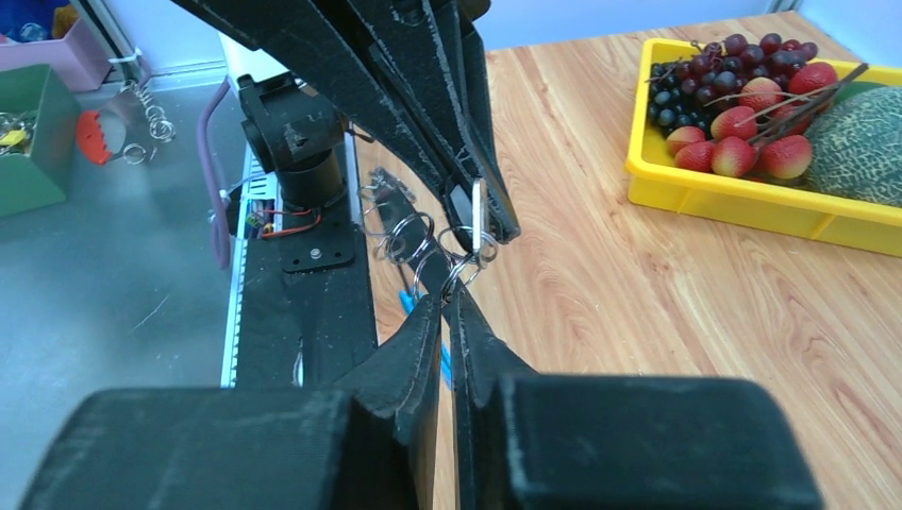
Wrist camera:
State the lateral offset of the yellow fruit tray @ 800,213 with respect to the gripper tips. Tell me briefly.
Close to 13.2 inches right.
What's the along-axis gap between the gripper tips and the yellow fruit tray @ 800,213? Tell me briefly.
Estimated 8.5 inches.
